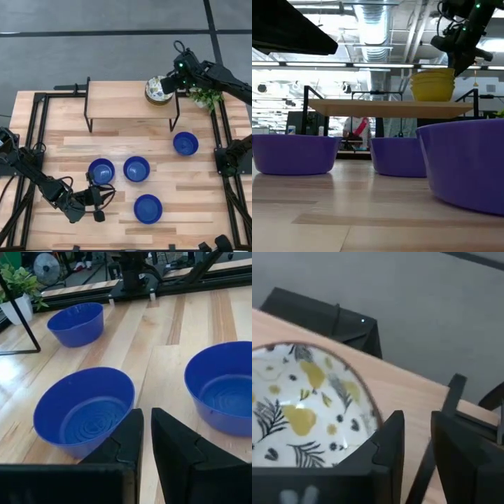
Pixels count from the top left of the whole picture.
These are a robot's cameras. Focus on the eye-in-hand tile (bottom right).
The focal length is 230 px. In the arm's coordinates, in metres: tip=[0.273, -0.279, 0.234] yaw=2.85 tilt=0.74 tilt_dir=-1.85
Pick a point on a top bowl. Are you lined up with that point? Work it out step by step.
Top bowl: pixel (276, 413)
Going straight down, the gripper lands at: (408, 444)
Offset right in the picture ≈ -0.125 m
Offset up in the picture ≈ 0.027 m
Picture right, in the arm's axes = (cos(yaw), sin(yaw)) = (cos(2.85), sin(2.85)) = (-0.958, 0.287)
Picture up, in the arm's axes = (-sin(yaw), cos(yaw)) = (-0.287, -0.958)
Move = offset right * picture right + offset up * picture up = -0.125 * (-0.958, 0.287) + 0.027 * (-0.287, -0.958) = (0.112, -0.062) m
Goal = tip + move = (0.273, -0.279) + (0.112, -0.062) = (0.385, -0.341) m
Length of the move = sqrt(0.112^2 + (-0.062)^2) = 0.128 m
Lined up (within 0.02 m)? 0.128 >= 0.02, so no
